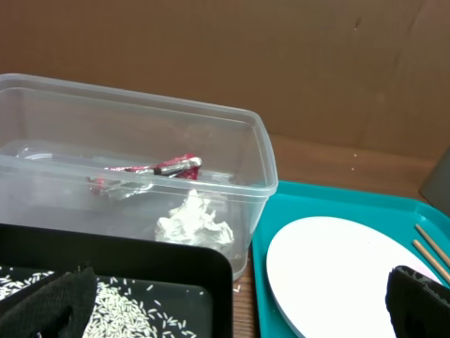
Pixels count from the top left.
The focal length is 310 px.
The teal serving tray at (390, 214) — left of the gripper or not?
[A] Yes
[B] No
[B] No
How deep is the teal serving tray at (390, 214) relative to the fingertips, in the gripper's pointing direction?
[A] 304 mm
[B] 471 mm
[A] 304 mm
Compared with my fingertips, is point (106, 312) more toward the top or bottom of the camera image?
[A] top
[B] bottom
[B] bottom
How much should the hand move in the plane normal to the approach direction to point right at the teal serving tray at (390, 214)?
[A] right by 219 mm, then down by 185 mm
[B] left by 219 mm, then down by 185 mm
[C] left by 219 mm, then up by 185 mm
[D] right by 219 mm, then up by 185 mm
[A] right by 219 mm, then down by 185 mm
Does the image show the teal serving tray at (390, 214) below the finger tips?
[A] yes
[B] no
[B] no
